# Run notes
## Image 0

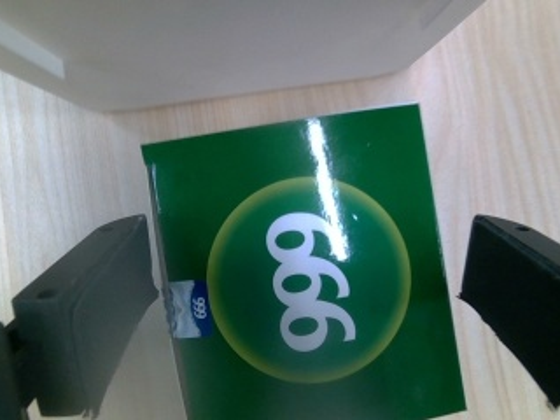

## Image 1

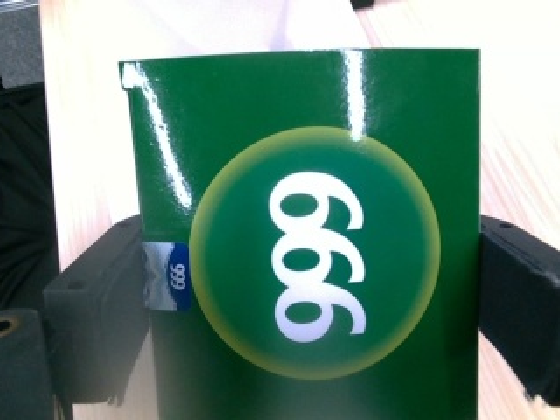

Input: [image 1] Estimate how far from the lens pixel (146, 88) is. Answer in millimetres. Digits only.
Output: 79
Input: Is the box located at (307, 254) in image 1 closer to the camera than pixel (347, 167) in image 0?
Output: yep
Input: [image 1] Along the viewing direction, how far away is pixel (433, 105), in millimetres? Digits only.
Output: 79
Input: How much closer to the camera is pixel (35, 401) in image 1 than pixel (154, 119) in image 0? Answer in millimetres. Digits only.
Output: 129
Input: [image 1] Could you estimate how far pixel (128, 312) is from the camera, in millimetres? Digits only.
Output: 77
